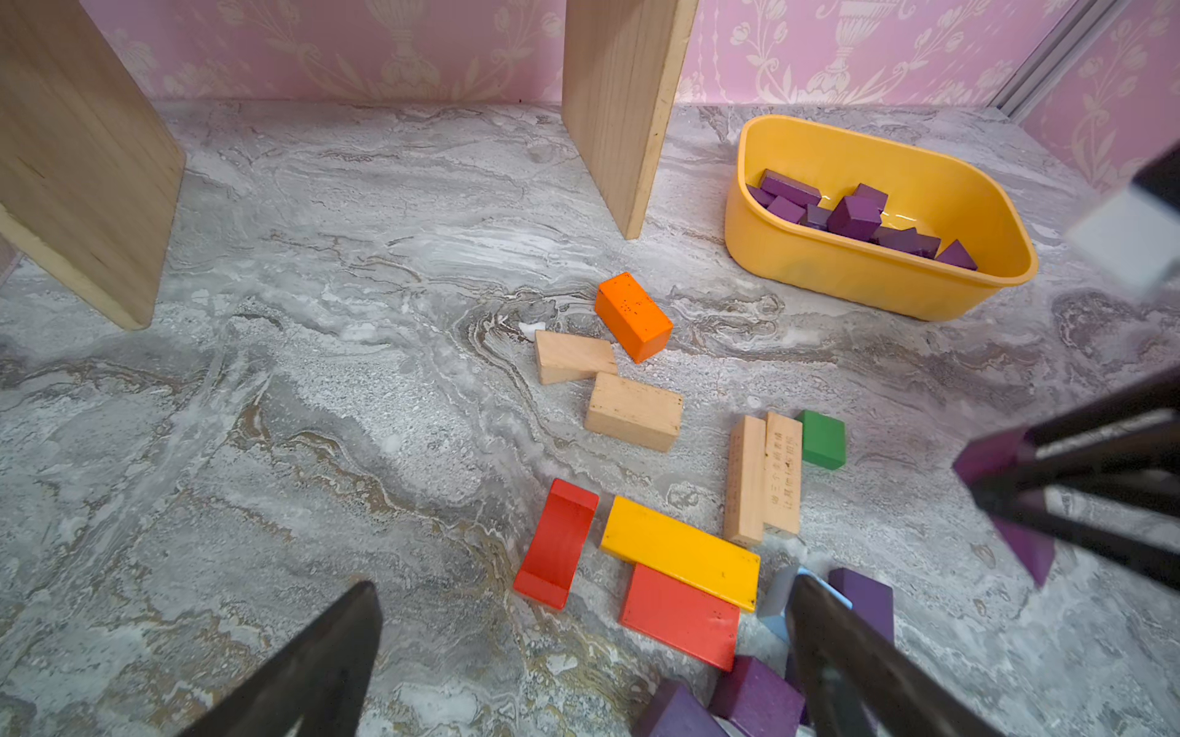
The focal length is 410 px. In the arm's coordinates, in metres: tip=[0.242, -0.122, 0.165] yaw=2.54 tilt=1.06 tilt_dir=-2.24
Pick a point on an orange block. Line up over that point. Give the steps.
Orange block: pixel (637, 320)
Where the gripper would land: (549, 631)
Gap right in the image ≈ 0.053 m
Gap up in the image ≈ 0.182 m
Image right, in the arm's axes = (cos(yaw), sin(yaw)) = (cos(2.54), sin(2.54)) = (-0.824, 0.566)
Image up, in the arm's axes = (-sin(yaw), cos(yaw)) = (-0.566, -0.824)
Move = gap right × image right + gap up × image up = 0.053 × (-0.824, 0.566) + 0.182 × (-0.566, -0.824) = (-0.147, -0.120) m
Goal = tip + move = (0.242, -0.122) + (-0.147, -0.120) = (0.095, -0.242) m
Distance to move = √((-0.147)² + (-0.120)²) = 0.190 m
Already lined up (within 0.02 m)? 0.190 ≥ 0.02, so no
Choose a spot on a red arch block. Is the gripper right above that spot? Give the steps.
Red arch block: pixel (542, 581)
Where the gripper would land: (549, 631)
Gap right in the image ≈ -0.006 m
Gap up in the image ≈ 0.019 m
Image right, in the arm's axes = (cos(yaw), sin(yaw)) = (cos(2.54), sin(2.54)) = (-0.824, 0.566)
Image up, in the arm's axes = (-sin(yaw), cos(yaw)) = (-0.566, -0.824)
Move = gap right × image right + gap up × image up = -0.006 × (-0.824, 0.566) + 0.019 × (-0.566, -0.824) = (-0.006, -0.019) m
Goal = tip + move = (0.242, -0.122) + (-0.006, -0.019) = (0.236, -0.141) m
Distance to move = √((-0.006)² + (-0.019)²) = 0.01992 m
Lined up (within 0.02 m)? 0.01992 < 0.02, so yes
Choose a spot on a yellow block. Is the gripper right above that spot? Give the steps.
Yellow block: pixel (645, 538)
Where the gripper would land: (549, 631)
Gap right in the image ≈ 0.052 m
Gap up in the image ≈ 0.042 m
Image right, in the arm's axes = (cos(yaw), sin(yaw)) = (cos(2.54), sin(2.54)) = (-0.824, 0.566)
Image up, in the arm's axes = (-sin(yaw), cos(yaw)) = (-0.566, -0.824)
Move = gap right × image right + gap up × image up = 0.052 × (-0.824, 0.566) + 0.042 × (-0.566, -0.824) = (-0.067, -0.005) m
Goal = tip + move = (0.242, -0.122) + (-0.067, -0.005) = (0.175, -0.127) m
Distance to move = √((-0.067)² + (-0.005)²) = 0.067 m
Lined up (within 0.02 m)? 0.067 ≥ 0.02, so no
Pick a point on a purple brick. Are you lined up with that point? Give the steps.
Purple brick: pixel (756, 699)
Where the gripper would land: (549, 631)
Gap right in the image ≈ 0.096 m
Gap up in the image ≈ -0.027 m
Image right, in the arm's axes = (cos(yaw), sin(yaw)) = (cos(2.54), sin(2.54)) = (-0.824, 0.566)
Image up, in the arm's axes = (-sin(yaw), cos(yaw)) = (-0.566, -0.824)
Move = gap right × image right + gap up × image up = 0.096 × (-0.824, 0.566) + (-0.027) × (-0.566, -0.824) = (-0.064, 0.077) m
Goal = tip + move = (0.242, -0.122) + (-0.064, 0.077) = (0.178, -0.045) m
Distance to move = √((-0.064)² + 0.077²) = 0.100 m
Lined up (within 0.02 m)? 0.100 ≥ 0.02, so no
